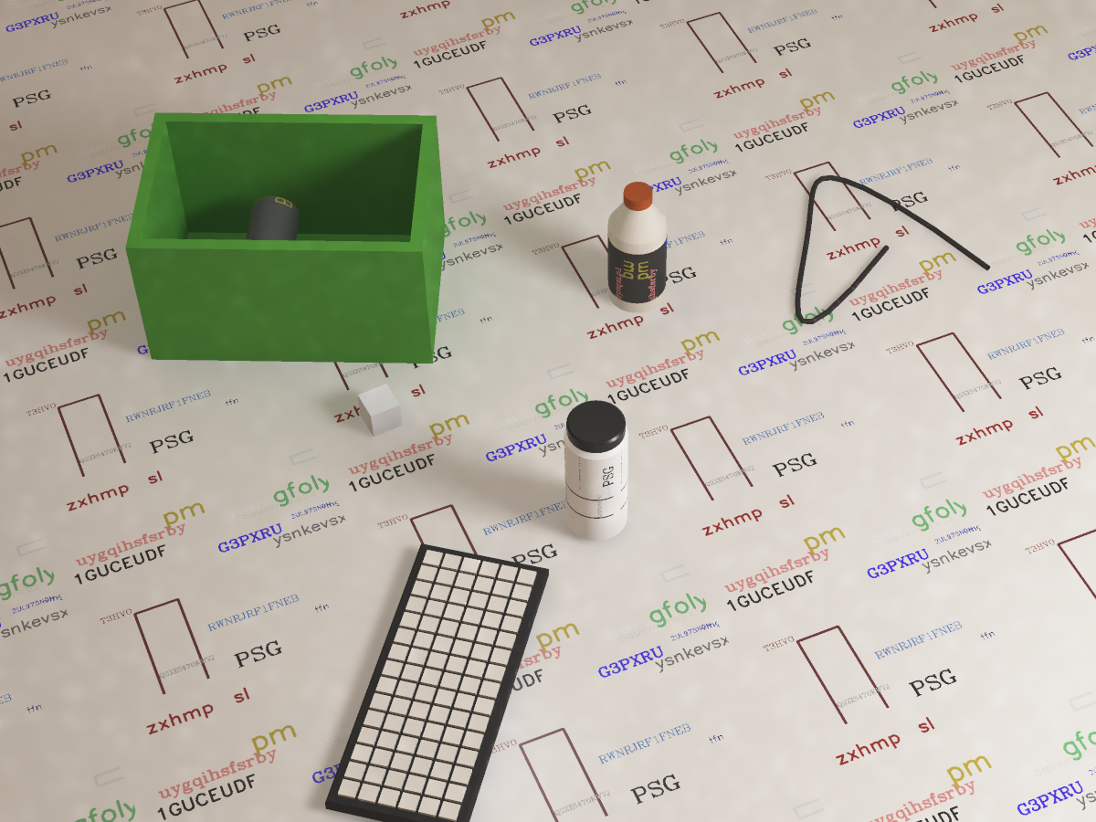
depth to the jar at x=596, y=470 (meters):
2.16
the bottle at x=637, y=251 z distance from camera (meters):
2.37
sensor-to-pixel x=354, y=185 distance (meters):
2.47
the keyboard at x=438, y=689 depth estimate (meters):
2.12
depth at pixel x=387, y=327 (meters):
2.37
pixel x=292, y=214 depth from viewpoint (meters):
2.44
